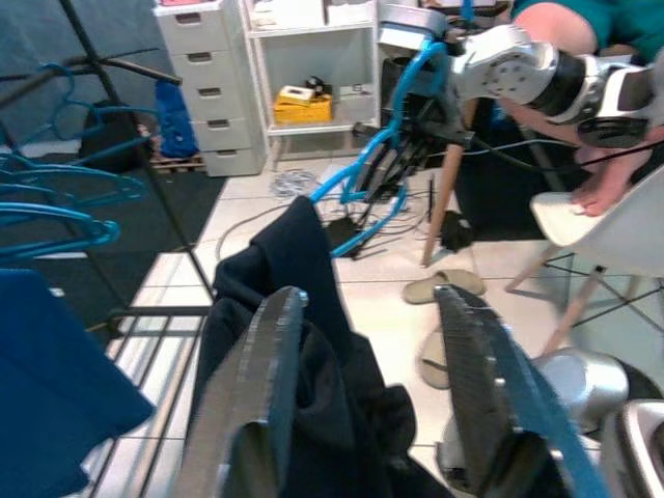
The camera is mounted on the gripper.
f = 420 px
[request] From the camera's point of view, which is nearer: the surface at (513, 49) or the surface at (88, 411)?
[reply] The surface at (513, 49)
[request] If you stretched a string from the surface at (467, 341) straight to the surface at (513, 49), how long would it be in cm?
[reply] About 34.5 centimeters
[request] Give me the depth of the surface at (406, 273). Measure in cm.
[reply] About 135.2 centimeters
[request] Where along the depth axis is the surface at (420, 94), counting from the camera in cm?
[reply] About 35.1 centimeters
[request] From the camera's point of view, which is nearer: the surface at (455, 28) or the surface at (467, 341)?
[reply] The surface at (467, 341)
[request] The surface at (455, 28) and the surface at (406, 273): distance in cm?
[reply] About 105.2 centimeters
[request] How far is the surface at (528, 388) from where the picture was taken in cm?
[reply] About 7.1 centimeters
